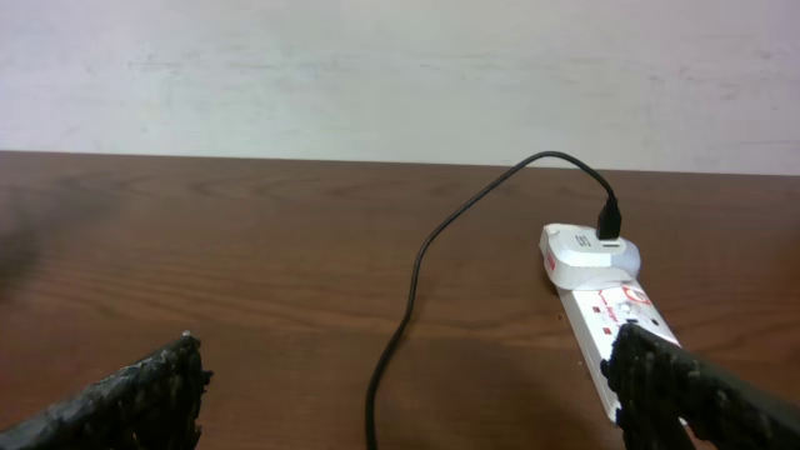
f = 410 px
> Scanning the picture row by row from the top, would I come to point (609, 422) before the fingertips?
no
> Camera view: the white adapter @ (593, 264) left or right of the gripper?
right
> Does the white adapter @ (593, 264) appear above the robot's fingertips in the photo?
yes
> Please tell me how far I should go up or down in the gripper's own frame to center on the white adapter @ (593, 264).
down by 0.089 m
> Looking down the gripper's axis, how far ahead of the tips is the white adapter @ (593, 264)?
0.204 m
